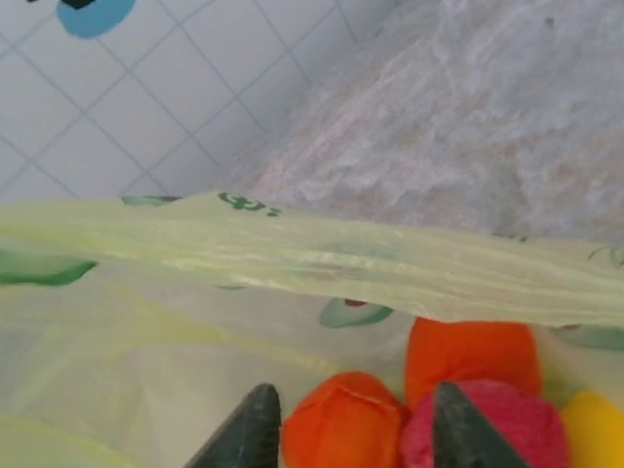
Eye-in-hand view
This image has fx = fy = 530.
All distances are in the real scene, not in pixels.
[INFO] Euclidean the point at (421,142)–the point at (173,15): 29.9 centimeters
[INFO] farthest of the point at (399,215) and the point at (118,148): the point at (118,148)
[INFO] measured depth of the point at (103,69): 54.5 centimeters
